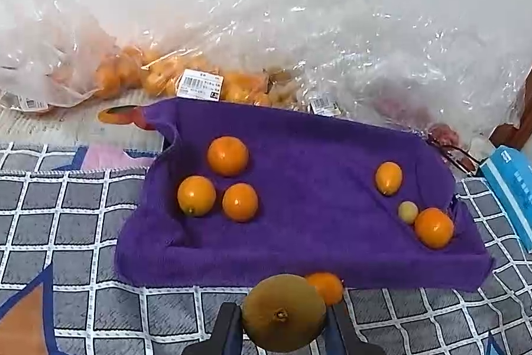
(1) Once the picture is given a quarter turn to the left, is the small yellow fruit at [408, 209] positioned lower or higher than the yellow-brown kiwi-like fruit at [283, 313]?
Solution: higher
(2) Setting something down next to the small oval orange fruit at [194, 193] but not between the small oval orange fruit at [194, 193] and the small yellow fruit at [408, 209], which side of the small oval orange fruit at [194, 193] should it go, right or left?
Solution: left
